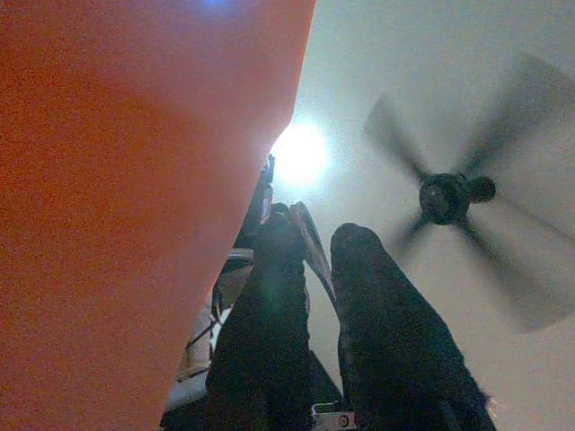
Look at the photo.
From this vantage point, how far off is the spot at pixel x=279, y=336? Roughly is fine.
Answer:
It's 0.06 meters away.
The spot at pixel x=398, y=285 — depth? Roughly is fine.
Answer:
Close to 0.07 meters.
Depth estimate for the spot at pixel x=22, y=145, please. Roughly is fine.
Answer:
Roughly 0.07 meters from the viewpoint.
Determine whether the spot at pixel x=252, y=295 is located at a distance greater than 0.2 meters from the camera. Answer yes or no.
Answer:
no
